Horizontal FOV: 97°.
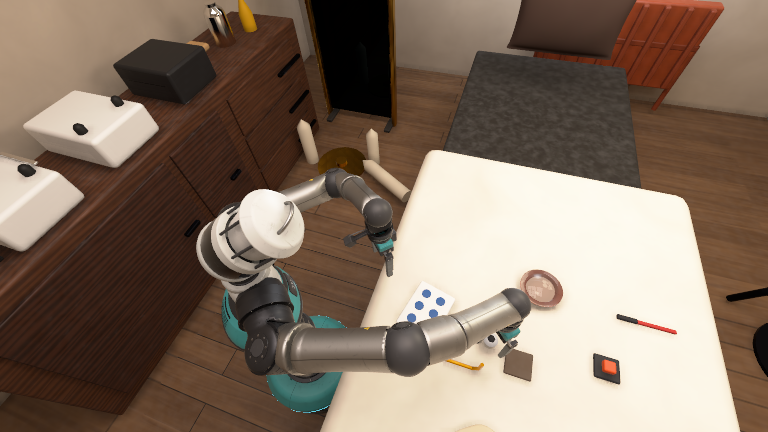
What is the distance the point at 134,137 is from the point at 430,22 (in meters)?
2.435

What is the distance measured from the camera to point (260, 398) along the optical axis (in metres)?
1.605

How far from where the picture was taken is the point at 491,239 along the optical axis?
1.170 m

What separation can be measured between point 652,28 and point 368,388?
277.8 centimetres

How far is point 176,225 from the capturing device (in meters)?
1.605

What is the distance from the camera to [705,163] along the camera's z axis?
7.743ft

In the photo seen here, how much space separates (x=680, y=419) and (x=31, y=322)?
6.307ft

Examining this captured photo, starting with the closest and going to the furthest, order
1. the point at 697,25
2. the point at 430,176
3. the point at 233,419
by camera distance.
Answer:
the point at 430,176
the point at 233,419
the point at 697,25

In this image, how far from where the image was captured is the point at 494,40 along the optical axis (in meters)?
2.820

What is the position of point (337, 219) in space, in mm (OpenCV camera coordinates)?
(-302, 23, 2216)

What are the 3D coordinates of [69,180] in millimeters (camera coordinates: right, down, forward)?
(-1223, -138, 1326)

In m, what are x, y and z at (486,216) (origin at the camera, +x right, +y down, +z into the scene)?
(0.370, 0.002, 1.229)

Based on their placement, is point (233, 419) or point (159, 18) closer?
point (233, 419)

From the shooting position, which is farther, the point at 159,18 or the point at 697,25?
the point at 697,25

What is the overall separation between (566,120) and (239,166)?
75.15 inches

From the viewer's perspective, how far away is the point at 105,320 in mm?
1377

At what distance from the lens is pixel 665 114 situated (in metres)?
2.688

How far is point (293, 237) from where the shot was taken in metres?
0.617

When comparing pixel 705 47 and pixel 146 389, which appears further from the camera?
pixel 705 47

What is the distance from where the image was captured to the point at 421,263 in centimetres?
112.7

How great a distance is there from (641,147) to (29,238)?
3.380 metres

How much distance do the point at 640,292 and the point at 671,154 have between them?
6.559ft

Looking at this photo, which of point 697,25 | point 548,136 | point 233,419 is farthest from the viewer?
point 697,25
